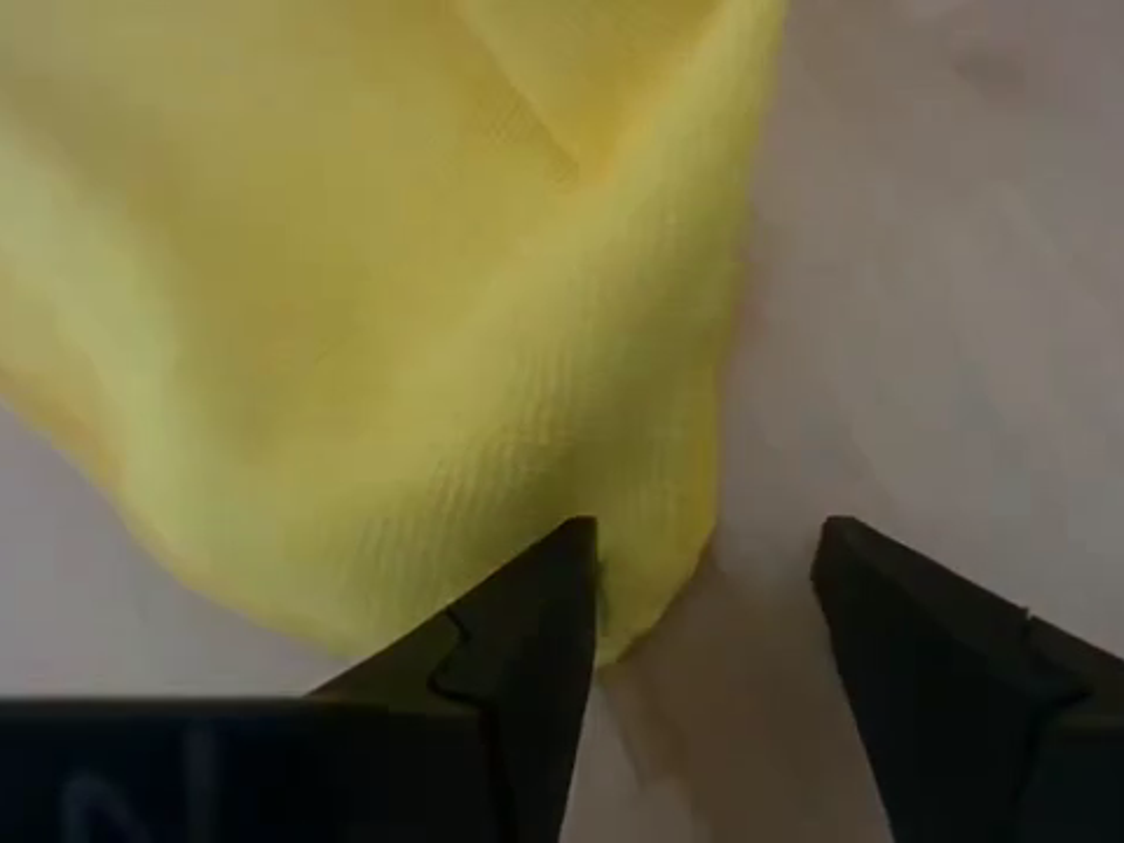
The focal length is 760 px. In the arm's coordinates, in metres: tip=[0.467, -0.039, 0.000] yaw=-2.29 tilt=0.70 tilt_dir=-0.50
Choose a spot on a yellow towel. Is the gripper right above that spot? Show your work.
Yellow towel: pixel (319, 235)
Where the gripper would land: (727, 560)
Offset right in the image ≈ -0.066 m
Offset up in the image ≈ 0.054 m
Image right, in the arm's axes = (cos(yaw), sin(yaw)) = (cos(-2.29), sin(-2.29)) = (-0.659, -0.752)
Image up, in the arm's axes = (-sin(yaw), cos(yaw)) = (0.752, -0.659)
Move = offset right * image right + offset up * image up = -0.066 * (-0.659, -0.752) + 0.054 * (0.752, -0.659) = (0.084, 0.014) m
New position = tip + move = (0.467, -0.039) + (0.084, 0.014) = (0.551, -0.025) m
Length of the move = sqrt(0.084^2 + 0.014^2) = 0.085 m
Lined up (within 0.02 m)? 0.085 >= 0.02, so no
